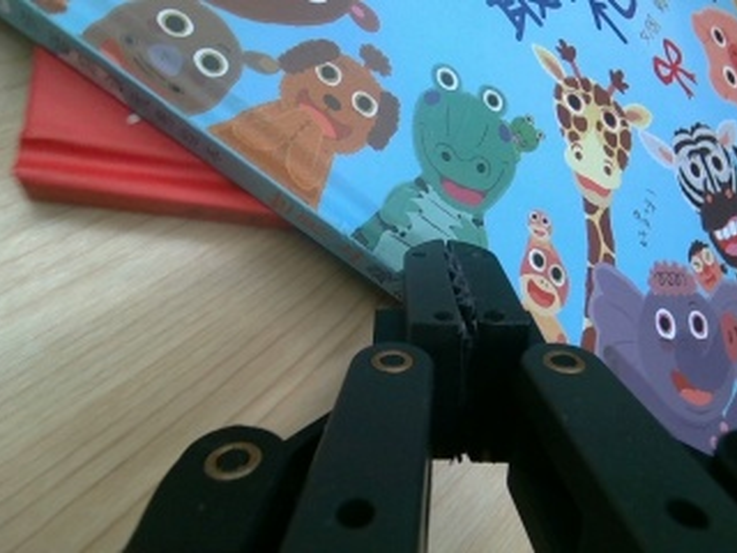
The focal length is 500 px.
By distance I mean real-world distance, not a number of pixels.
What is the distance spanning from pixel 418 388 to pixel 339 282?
5.9cm

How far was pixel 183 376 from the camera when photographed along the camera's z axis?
0.103m

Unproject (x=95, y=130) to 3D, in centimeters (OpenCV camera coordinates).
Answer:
(-5.1, -2.8, 9.7)

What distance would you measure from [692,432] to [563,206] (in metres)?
0.075

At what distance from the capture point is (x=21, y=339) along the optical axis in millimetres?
93

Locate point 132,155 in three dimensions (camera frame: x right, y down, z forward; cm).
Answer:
(-4.5, -2.3, 9.9)

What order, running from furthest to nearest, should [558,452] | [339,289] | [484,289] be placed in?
[339,289]
[484,289]
[558,452]

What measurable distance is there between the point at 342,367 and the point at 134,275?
4.8 cm

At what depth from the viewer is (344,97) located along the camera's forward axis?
0.107 meters

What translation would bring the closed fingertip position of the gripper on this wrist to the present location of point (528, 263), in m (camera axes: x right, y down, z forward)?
(0.024, -0.005, 0.014)

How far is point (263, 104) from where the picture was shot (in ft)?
0.321

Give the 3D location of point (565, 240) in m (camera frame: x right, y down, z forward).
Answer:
(0.055, -0.010, 0.135)

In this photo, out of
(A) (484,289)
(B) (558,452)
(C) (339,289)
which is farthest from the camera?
(C) (339,289)

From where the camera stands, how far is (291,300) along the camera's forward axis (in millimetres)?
116

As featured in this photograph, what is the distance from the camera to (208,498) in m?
0.054

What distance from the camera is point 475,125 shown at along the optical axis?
129 mm

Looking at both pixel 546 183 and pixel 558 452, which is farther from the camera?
pixel 546 183

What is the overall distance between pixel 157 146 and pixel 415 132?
0.182 ft

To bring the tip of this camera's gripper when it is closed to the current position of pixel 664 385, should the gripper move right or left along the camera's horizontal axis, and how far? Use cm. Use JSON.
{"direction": "right", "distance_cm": 6.9}

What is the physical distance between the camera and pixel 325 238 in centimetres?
11.0

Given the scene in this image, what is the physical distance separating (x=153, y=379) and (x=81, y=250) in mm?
29

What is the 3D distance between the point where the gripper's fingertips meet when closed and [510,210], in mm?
32

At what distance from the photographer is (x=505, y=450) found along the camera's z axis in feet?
0.262

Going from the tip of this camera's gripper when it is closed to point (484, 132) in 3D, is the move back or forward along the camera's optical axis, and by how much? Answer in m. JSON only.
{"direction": "forward", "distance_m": 0.020}

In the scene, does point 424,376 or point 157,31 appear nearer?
point 424,376

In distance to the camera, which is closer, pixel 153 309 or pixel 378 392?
pixel 378 392
